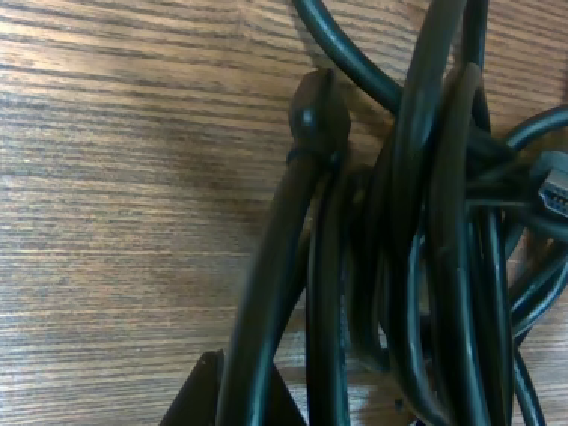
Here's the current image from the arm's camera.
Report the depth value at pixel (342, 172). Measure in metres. 0.09 metres
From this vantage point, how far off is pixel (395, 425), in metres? 0.16 metres
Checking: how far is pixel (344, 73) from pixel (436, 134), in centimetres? 5 centimetres
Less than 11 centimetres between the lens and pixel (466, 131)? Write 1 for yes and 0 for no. 1
